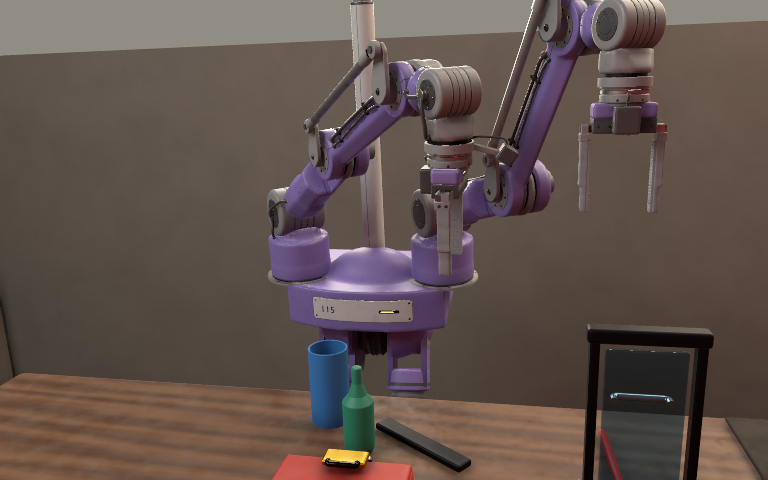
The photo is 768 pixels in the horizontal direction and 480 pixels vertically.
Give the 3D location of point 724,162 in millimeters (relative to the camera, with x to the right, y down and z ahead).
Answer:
(1205, -274, 2256)

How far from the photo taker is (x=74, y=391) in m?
1.214

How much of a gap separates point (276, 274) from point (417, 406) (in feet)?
1.875

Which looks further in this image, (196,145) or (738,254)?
(196,145)

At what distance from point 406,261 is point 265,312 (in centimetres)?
134.8

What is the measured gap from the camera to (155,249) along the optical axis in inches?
109.30

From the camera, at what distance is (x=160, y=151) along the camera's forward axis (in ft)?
8.732

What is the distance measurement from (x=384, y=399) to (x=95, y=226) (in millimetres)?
2120

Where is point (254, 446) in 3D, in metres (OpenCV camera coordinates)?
(-0.205, 0.327, 1.008)

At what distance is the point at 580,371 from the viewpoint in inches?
99.98

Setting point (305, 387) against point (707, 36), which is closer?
point (707, 36)

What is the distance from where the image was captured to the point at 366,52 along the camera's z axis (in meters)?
0.927

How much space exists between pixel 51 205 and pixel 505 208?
2398mm

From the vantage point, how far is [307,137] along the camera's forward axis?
2.526m

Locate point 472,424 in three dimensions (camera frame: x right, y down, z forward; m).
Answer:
(0.146, 0.305, 1.053)

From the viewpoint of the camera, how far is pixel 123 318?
2.892m

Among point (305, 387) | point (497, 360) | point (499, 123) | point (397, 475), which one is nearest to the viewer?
point (397, 475)

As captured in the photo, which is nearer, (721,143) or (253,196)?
(721,143)

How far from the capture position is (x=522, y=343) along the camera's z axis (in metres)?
2.558

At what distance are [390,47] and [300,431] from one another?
169.6 centimetres

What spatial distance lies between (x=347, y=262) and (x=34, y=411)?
0.719m

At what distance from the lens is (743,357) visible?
240.4 centimetres

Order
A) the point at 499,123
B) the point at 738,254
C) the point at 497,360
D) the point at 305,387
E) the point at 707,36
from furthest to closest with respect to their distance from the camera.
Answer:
the point at 305,387
the point at 497,360
the point at 738,254
the point at 707,36
the point at 499,123
